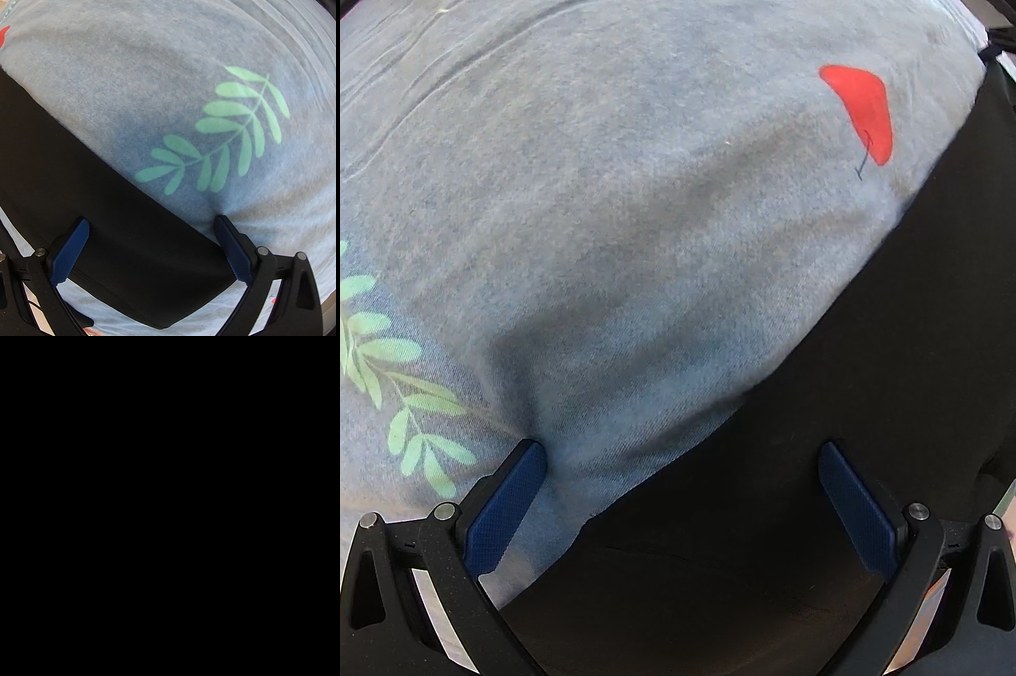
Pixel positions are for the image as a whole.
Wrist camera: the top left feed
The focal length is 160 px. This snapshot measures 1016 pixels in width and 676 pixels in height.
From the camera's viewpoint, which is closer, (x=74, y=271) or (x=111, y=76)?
(x=111, y=76)

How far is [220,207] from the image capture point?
11.5 cm

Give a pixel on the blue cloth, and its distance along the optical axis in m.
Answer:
[156,77], 0.099 m

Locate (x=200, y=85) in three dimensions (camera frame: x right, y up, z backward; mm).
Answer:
(24, 58, -98)

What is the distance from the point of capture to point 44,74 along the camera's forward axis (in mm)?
100

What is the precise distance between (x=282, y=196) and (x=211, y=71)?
0.381 feet

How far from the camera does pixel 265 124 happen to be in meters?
0.100

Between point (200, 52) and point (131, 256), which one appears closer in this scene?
point (200, 52)

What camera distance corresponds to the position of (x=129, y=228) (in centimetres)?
11.6

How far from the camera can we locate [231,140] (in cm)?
10.5

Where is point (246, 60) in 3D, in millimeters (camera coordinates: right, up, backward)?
(64, 84, -91)

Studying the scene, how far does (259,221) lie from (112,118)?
0.482 ft

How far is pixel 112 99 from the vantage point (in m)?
0.104

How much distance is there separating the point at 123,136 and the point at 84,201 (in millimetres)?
63

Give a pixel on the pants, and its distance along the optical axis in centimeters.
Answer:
(53, 165), 11.2 centimeters

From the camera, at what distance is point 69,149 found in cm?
11.1

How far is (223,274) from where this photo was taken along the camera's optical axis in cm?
11.7

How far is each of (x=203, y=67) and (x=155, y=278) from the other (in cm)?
18.2

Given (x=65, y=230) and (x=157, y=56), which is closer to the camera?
(x=157, y=56)
